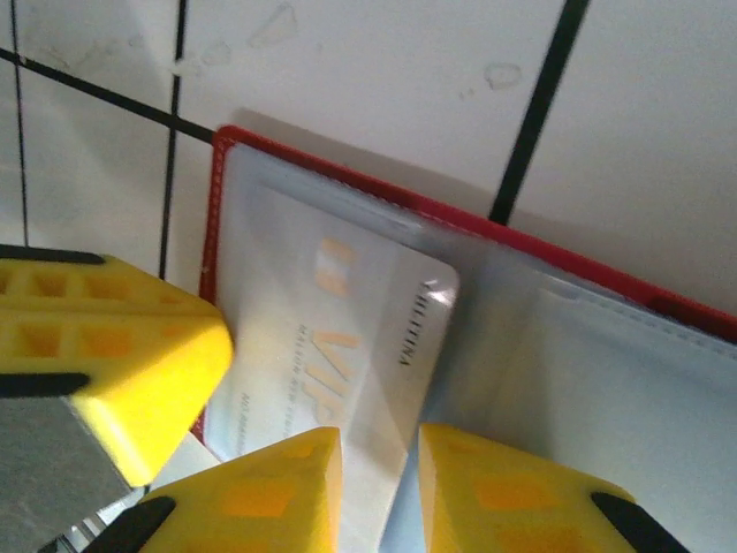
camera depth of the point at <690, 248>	70 mm
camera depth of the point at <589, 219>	77 mm
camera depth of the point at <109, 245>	165 mm
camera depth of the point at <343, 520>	109 mm
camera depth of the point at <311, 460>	75 mm
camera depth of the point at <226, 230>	115 mm
